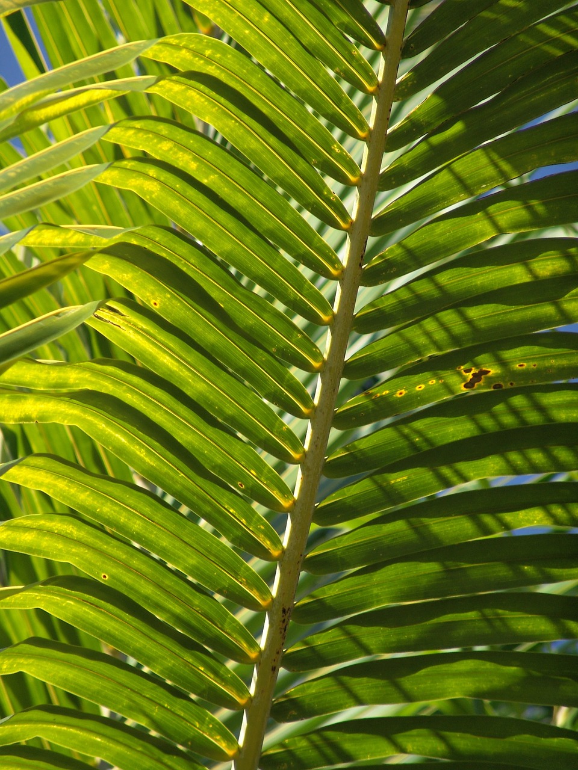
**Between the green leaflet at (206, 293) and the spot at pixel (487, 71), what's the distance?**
15.8 in

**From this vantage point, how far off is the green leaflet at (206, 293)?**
42.6 in

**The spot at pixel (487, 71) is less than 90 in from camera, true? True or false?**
true

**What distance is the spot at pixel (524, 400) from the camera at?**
42.5 in

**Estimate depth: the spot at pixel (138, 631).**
41.9 in

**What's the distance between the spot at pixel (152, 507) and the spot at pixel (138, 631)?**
5.4 in

